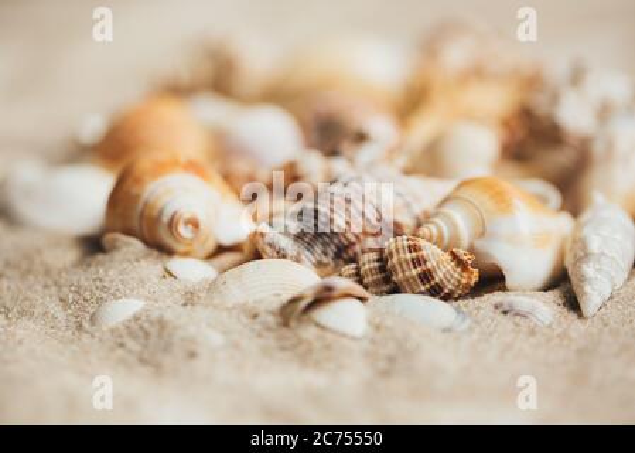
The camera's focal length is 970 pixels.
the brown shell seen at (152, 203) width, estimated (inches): 0.9
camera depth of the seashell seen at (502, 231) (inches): 8.6
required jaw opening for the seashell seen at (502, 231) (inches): 0.8
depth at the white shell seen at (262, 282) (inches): 8.2
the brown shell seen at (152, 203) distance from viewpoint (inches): 9.2
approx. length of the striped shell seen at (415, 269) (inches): 1.1
